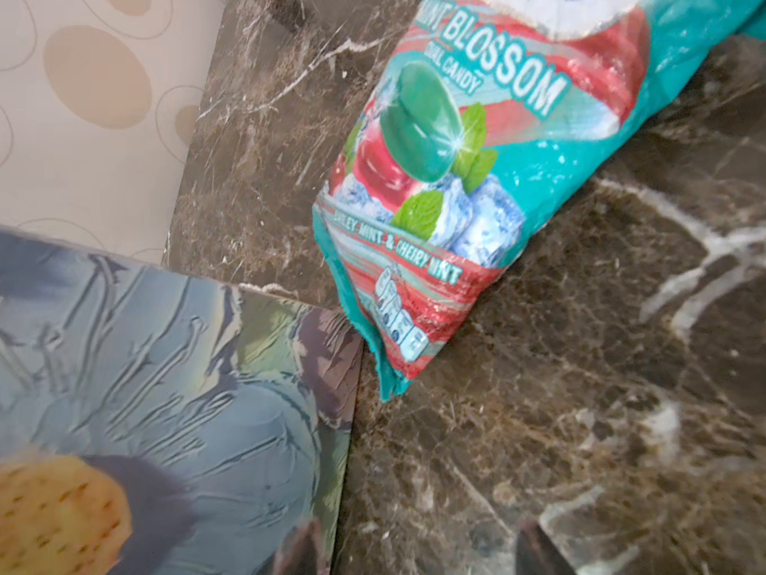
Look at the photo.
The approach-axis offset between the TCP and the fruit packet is 6.7cm.
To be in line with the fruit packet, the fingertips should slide 3.3cm to the right.
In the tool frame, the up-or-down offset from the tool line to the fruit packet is 9.7cm up.
